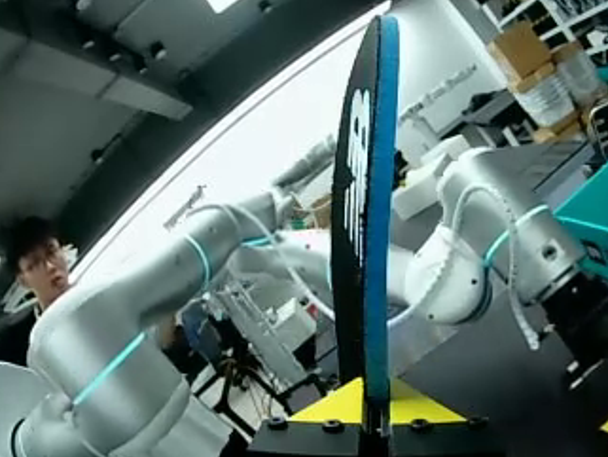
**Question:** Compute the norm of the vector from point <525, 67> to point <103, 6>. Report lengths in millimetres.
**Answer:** 3180 millimetres

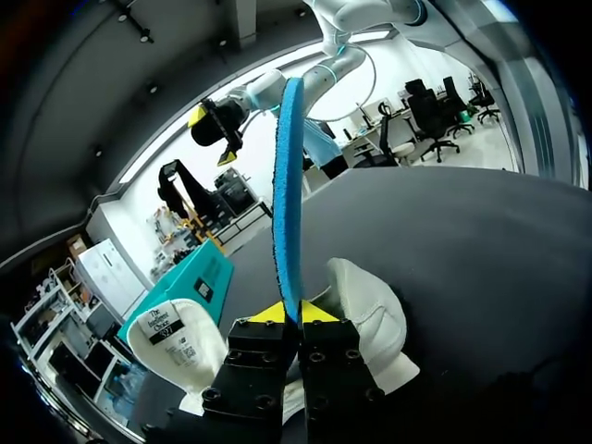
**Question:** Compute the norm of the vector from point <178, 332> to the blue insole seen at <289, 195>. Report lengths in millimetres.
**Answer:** 154 millimetres

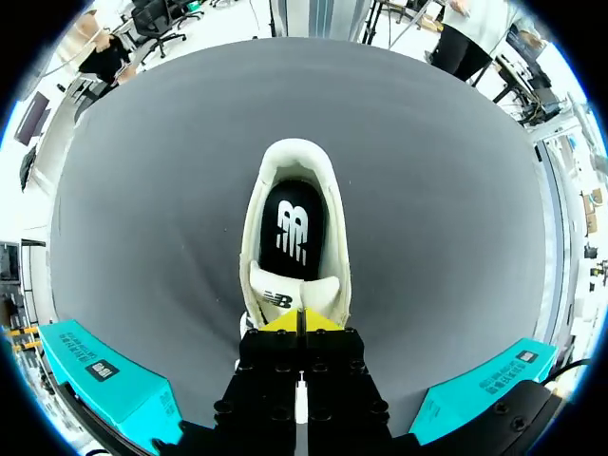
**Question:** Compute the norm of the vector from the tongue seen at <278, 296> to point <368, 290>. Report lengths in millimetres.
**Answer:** 135 millimetres

